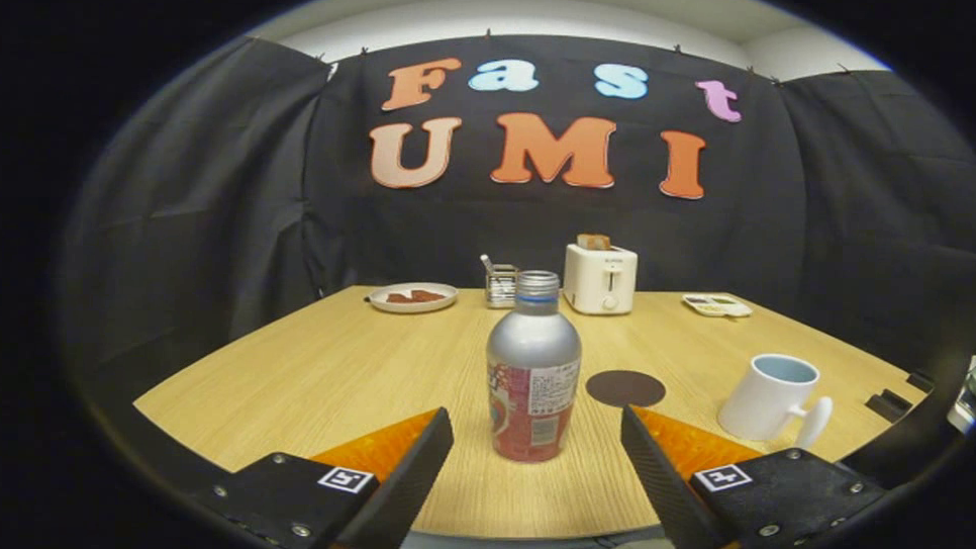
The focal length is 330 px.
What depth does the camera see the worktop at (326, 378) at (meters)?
0.329 m from the camera.
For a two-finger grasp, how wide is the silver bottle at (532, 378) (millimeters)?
Best guess: 61 mm.
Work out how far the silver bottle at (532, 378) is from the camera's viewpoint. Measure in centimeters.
The camera is 20.3 cm from the silver bottle at (532, 378).
